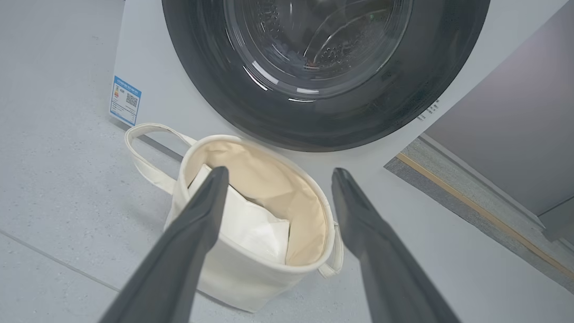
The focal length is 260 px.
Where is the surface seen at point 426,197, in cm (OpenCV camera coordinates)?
(69.7, 18.1, 129.4)

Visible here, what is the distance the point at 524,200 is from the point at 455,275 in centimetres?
100.0

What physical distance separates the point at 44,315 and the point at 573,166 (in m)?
2.19

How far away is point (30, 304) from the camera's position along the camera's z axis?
388 mm

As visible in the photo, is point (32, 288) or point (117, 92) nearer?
point (32, 288)

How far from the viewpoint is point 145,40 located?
499 mm

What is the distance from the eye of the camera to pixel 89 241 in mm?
484

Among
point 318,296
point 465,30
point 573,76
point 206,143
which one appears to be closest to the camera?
point 465,30

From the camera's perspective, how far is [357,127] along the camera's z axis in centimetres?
47.2

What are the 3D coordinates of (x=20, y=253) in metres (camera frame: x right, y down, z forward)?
(-0.442, 0.153, 0.420)

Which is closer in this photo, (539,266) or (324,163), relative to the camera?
(324,163)

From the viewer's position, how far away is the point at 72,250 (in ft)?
1.51

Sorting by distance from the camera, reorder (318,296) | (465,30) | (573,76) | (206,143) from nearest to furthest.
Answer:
(465,30) < (206,143) < (318,296) < (573,76)

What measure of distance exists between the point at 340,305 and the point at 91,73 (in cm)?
96.5

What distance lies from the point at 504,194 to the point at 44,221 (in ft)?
6.67

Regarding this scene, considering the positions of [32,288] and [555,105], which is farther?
[555,105]

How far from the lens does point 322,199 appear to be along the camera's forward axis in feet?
1.80

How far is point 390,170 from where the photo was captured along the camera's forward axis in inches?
50.81

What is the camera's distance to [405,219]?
1.07m

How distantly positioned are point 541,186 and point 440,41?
1705mm

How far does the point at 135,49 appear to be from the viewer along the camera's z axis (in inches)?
20.30

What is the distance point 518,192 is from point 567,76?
0.73 meters

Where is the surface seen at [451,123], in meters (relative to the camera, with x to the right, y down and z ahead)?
(0.905, -0.210, 1.388)
